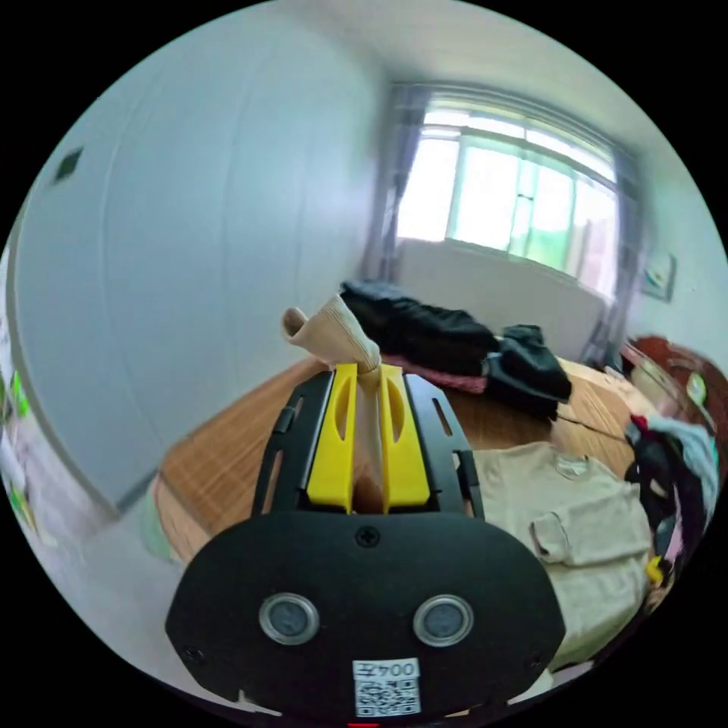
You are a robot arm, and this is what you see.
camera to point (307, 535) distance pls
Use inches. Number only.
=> 2
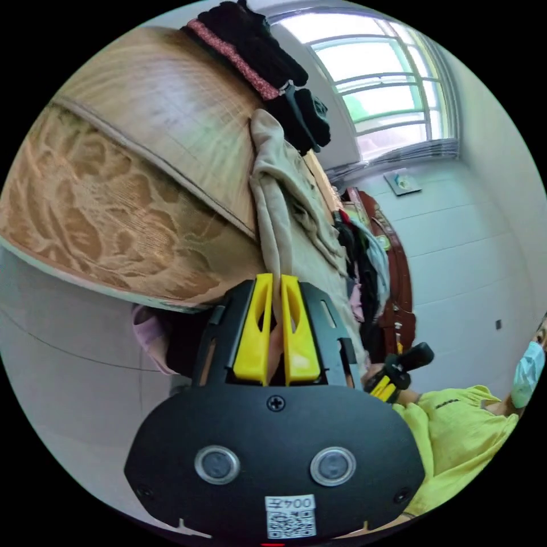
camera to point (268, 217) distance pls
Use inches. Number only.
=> 9
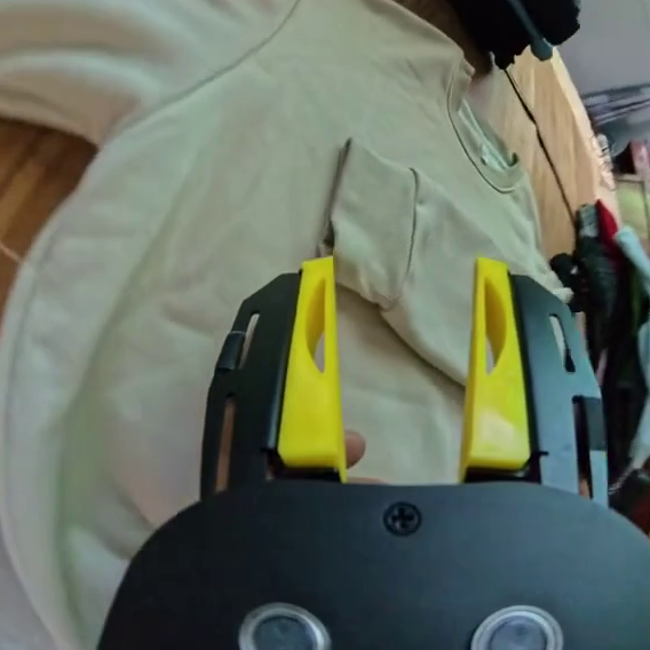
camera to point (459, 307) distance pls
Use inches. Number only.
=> 13
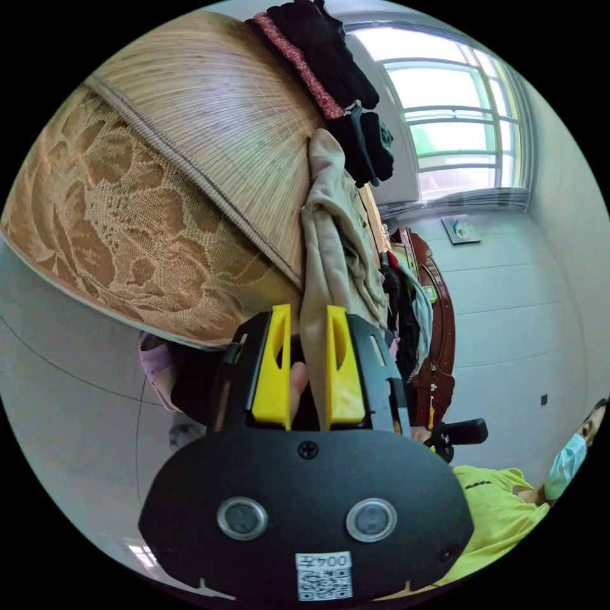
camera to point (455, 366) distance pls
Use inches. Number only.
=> 59
